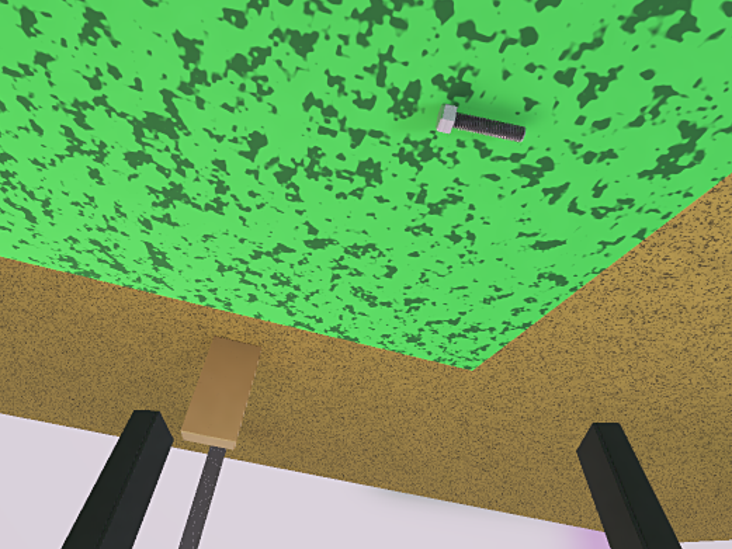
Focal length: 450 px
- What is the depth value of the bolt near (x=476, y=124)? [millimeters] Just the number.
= 217
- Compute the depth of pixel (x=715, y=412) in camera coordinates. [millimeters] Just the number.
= 1907
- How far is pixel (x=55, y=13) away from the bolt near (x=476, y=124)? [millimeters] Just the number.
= 201
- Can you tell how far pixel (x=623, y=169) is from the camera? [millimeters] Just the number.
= 238
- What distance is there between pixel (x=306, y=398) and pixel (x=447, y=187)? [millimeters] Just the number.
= 2314
